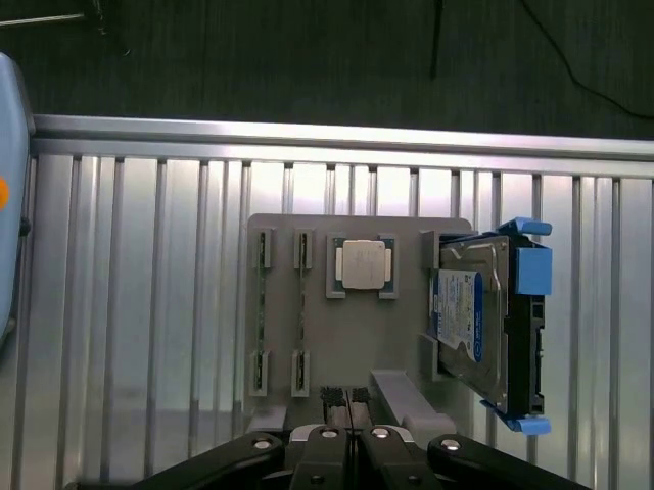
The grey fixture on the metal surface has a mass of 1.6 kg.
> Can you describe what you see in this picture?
Above your gripper, a grey fixture on a ridged metal surface holds a square silver chip, two thin upright boards and a hard drive in a black and blue caddy.
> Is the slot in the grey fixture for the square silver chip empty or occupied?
Occupied by the chip.
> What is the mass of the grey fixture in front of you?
The grey fixture has a mass of 1.6 kg.
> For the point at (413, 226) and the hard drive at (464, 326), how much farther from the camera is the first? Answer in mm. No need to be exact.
94
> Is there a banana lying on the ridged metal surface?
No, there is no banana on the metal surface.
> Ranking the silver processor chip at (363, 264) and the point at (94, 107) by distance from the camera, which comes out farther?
point at (94, 107)
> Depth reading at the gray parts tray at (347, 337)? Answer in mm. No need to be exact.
368
